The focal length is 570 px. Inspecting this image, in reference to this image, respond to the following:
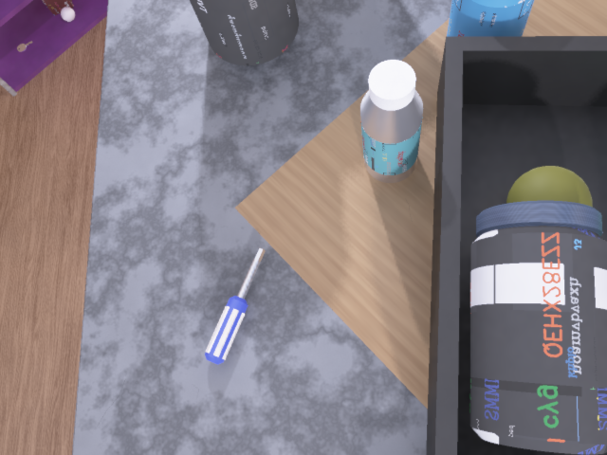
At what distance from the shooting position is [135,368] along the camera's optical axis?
0.441 metres

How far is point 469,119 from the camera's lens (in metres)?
0.470

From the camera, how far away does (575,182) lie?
1.263 ft

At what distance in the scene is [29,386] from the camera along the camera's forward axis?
4.418 ft

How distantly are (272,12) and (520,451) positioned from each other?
1.244 ft

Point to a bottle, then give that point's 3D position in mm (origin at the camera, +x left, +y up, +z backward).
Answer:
(391, 121), at (-59, 71, -380)

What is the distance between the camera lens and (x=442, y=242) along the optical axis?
364 mm

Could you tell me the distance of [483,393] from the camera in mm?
323

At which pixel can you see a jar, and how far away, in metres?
(540,327), 0.307 metres

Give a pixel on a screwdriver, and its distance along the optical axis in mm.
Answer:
(231, 318), 427 mm

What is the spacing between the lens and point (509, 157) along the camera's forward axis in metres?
0.454

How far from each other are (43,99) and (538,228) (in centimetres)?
161.9

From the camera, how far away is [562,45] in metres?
0.400

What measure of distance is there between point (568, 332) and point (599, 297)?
30mm

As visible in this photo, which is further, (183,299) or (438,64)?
(438,64)

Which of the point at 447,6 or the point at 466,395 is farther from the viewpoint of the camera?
the point at 447,6

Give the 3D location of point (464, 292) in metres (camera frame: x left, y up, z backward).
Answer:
(-0.120, -0.048, -0.423)

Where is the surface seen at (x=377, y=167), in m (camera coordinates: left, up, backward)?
(-0.058, 0.047, -0.442)

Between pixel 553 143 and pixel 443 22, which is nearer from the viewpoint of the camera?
pixel 553 143

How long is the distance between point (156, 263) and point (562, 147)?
1.120 feet
